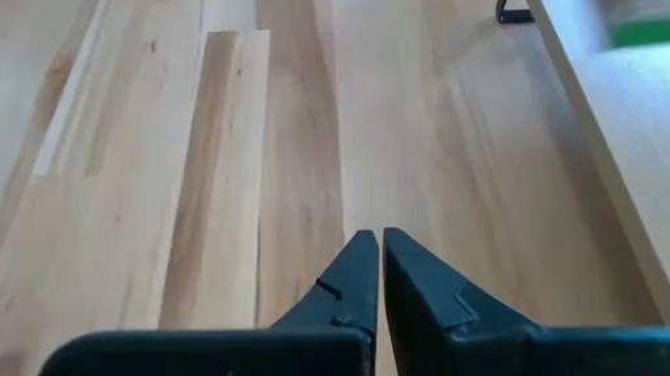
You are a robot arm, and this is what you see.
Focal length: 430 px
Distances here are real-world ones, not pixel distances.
direct distance point (576, 258)–point (148, 263): 21.0 cm
camera depth of point (510, 178): 22.9 cm
point (576, 258) z distance from camera: 20.5 cm
point (577, 26) distance from viewpoint: 22.1 cm
point (594, 298) range from camera: 19.6 cm
line length point (577, 26) to point (593, 292): 13.8 cm
